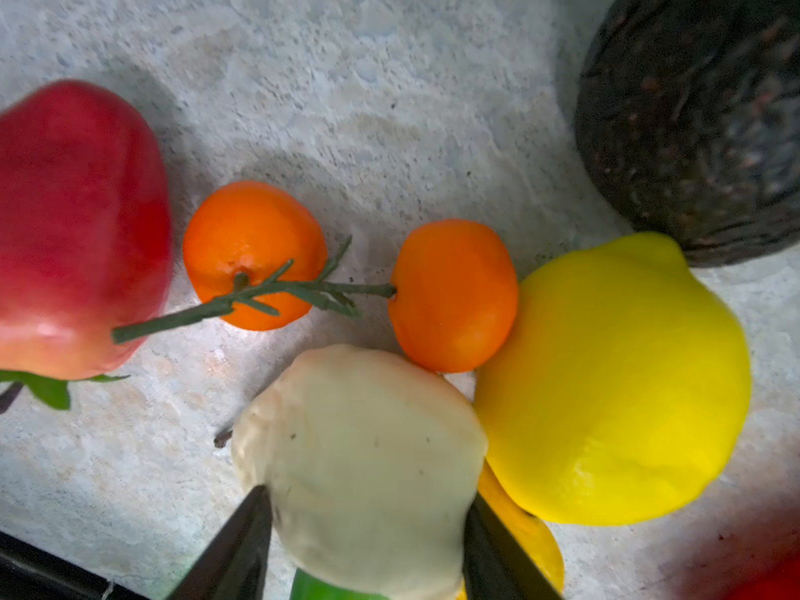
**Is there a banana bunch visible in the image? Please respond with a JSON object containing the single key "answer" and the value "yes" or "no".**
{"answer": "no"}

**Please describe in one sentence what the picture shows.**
The picture shows a pale, rounded object between two dark gripper fingers, surrounded by colourful fruit and vegetable items, including a yellow lemon, two orange tomatoes on a green stem, a red fruit and a dark, rough-skinned fruit, on a mottled grey surface.

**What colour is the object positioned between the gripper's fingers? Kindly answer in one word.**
White

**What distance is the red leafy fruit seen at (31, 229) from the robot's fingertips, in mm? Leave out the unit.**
102

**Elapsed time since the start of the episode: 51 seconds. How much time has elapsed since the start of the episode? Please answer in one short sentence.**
The elapsed time is 51 seconds.

